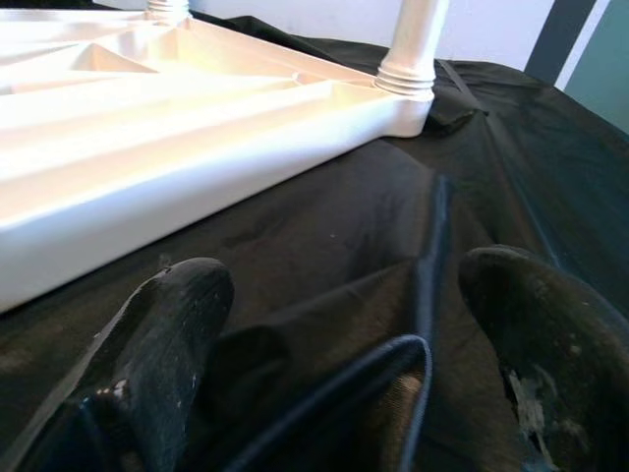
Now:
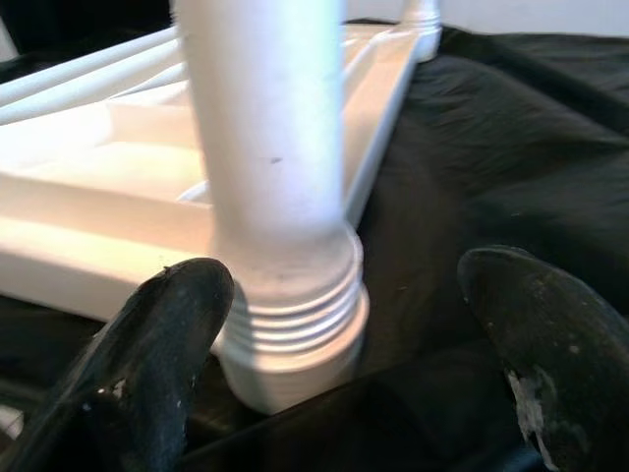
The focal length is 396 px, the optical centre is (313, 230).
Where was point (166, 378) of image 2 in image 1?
on the gripper
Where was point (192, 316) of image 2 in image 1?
on the gripper
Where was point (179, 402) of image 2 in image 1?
on the gripper
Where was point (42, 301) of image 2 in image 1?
out of view
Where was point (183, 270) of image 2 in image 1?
on the gripper
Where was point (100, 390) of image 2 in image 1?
on the gripper
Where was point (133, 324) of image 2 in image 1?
on the gripper
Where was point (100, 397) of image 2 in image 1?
on the gripper
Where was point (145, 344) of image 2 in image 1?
on the gripper
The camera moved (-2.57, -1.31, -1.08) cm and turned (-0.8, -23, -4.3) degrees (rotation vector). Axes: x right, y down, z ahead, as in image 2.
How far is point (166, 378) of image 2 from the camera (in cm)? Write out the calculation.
Match in image 1: it moves with the camera, so can't triangulate
Depth by eye ≈ 6.7 cm
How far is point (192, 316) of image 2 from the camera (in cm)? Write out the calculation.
Match in image 1: it moves with the camera, so can't triangulate
Depth by eye ≈ 7.7 cm
